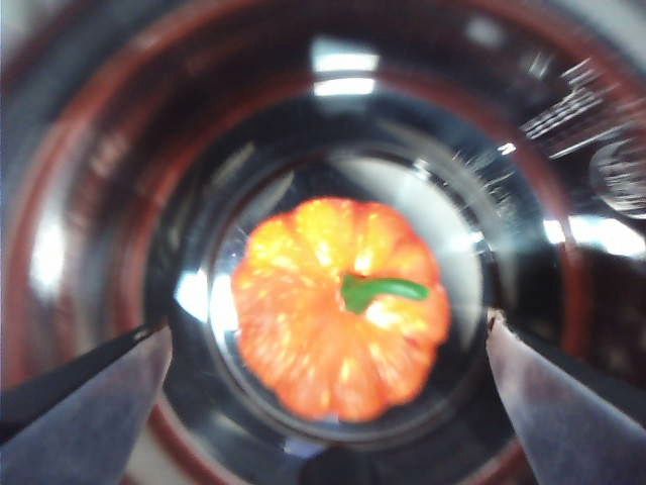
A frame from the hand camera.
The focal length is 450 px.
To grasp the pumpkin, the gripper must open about 6.8 centimeters.
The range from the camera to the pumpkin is 14.5 centimeters.
